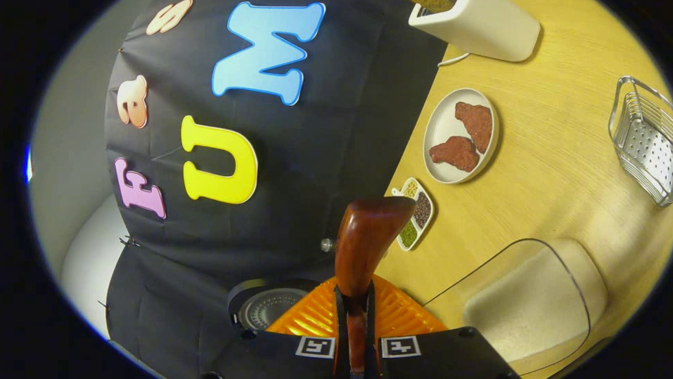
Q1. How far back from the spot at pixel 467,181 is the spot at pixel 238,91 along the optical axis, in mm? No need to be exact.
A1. The offset in depth of the spot at pixel 238,91 relative to the spot at pixel 467,181 is 191 mm.

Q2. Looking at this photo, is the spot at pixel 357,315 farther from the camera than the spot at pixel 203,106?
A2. no

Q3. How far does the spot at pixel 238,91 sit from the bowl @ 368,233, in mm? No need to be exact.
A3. The Euclidean distance from the bowl @ 368,233 to the spot at pixel 238,91 measures 662 mm.

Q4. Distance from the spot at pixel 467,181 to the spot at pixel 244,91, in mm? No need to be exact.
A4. Between the spot at pixel 244,91 and the spot at pixel 467,181, the distance is 645 mm.

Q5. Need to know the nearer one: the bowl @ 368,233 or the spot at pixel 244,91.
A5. Looking at the bowl @ 368,233 and the spot at pixel 244,91, the camera sits closer to the bowl @ 368,233.

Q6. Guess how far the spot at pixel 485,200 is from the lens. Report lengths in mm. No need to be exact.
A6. The distance between the lens and the spot at pixel 485,200 is 308 mm.

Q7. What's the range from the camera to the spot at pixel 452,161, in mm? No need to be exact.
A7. The distance between the lens and the spot at pixel 452,161 is 390 mm.

